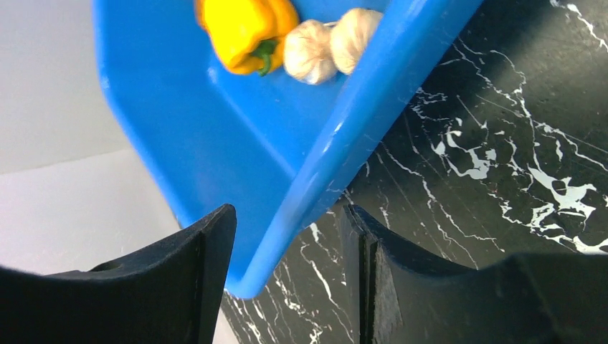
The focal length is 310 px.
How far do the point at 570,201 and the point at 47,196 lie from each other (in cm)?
76.4

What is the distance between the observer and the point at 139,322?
61 millimetres

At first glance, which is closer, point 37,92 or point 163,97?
point 163,97

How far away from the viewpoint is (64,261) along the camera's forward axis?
0.553 metres

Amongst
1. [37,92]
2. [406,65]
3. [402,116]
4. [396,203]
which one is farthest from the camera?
[37,92]

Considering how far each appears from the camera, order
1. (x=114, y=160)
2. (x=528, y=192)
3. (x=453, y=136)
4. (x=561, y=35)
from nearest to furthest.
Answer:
1. (x=561, y=35)
2. (x=528, y=192)
3. (x=453, y=136)
4. (x=114, y=160)

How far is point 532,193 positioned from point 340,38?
161 mm

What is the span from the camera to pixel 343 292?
0.348m

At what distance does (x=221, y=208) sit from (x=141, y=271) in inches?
2.61

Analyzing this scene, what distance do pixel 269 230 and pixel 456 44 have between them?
0.561 feet

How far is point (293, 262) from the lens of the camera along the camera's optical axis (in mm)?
400

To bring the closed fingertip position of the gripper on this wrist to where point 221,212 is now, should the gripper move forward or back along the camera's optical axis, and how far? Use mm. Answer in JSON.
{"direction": "back", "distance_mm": 20}

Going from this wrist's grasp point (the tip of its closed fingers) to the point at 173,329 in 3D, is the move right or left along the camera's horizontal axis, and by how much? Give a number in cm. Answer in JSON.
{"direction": "left", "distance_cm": 2.4}

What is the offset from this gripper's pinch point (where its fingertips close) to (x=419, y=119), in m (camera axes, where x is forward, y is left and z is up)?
(0.085, -0.095, 0.059)

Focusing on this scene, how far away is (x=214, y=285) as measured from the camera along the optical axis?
11.4 cm

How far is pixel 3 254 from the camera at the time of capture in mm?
515

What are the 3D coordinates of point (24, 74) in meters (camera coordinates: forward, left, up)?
(0.417, 0.380, 0.136)

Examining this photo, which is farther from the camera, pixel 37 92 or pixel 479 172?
pixel 37 92

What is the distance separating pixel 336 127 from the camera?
0.129 meters

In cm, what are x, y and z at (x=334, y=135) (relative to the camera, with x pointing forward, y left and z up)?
(13.2, -1.3, 1.7)

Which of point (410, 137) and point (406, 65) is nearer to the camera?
point (406, 65)

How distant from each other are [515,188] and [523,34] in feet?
0.309

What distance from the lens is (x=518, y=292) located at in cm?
3.6

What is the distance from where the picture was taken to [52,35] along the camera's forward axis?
39.1cm

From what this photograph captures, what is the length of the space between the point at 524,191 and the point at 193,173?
27.8cm

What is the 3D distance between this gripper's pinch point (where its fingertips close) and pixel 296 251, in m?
0.253

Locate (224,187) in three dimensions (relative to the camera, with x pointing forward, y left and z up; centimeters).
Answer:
(31.0, 8.0, -1.2)
